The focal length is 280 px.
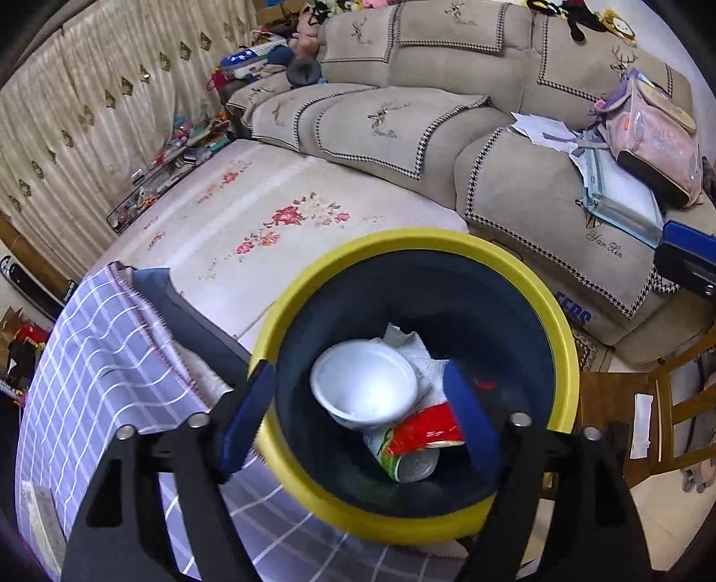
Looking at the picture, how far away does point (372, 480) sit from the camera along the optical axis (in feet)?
0.663

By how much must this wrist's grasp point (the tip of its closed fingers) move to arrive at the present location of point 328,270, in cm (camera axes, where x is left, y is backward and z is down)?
(2.1, -8.7, -5.5)

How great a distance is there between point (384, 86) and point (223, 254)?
3.997 ft

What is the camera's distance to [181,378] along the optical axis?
18.7 cm

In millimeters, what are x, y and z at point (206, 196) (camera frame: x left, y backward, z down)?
(858, -1342, -567)

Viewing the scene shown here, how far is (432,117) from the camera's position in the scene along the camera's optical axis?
0.727m

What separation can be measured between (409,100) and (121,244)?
1989mm

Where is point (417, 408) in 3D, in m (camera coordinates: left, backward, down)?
(-0.058, -0.242, 0.107)

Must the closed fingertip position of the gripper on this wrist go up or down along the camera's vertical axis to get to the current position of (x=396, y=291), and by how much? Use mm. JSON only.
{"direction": "up", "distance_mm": 39}

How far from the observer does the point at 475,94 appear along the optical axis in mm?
873

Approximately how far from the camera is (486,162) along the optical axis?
0.621 meters

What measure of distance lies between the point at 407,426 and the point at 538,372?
0.127m

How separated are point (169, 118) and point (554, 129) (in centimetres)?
261.8

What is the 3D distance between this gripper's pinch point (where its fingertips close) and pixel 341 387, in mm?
110

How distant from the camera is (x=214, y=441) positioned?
63 millimetres

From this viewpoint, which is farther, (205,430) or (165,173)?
(165,173)

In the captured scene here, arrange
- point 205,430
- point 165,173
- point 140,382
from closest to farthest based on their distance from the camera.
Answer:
point 205,430
point 140,382
point 165,173

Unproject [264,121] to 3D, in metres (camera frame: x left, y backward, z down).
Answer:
(0.528, -1.308, -1.007)

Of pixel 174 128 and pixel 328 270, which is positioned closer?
pixel 328 270

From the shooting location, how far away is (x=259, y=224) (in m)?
1.052

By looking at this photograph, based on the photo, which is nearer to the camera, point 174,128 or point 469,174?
point 469,174

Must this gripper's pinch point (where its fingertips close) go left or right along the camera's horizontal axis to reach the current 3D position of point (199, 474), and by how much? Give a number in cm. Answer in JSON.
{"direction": "left", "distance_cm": 3.8}

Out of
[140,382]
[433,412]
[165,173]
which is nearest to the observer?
[140,382]

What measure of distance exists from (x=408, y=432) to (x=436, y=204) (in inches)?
32.80

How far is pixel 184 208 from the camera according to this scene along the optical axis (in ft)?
4.414

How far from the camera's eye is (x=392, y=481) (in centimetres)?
22.0

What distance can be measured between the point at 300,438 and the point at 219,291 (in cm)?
84.9
